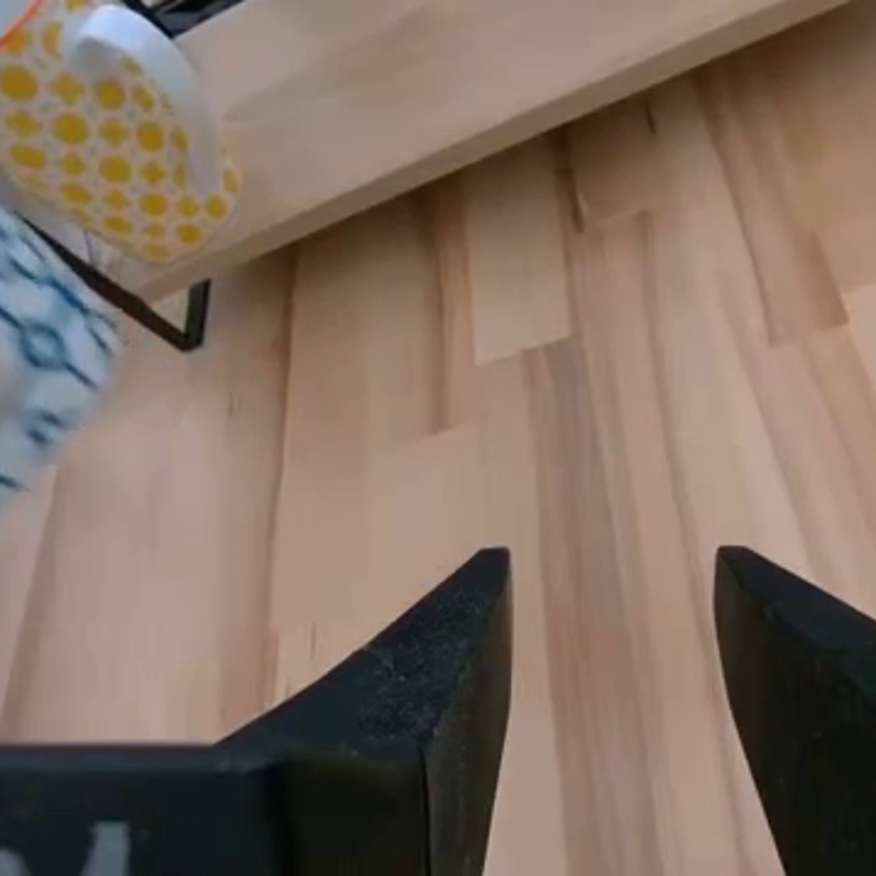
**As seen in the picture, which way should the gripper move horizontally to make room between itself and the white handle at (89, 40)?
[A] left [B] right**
B

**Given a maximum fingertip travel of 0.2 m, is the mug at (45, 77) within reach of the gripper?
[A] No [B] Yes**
A

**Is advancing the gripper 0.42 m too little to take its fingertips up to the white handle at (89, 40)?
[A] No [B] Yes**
A

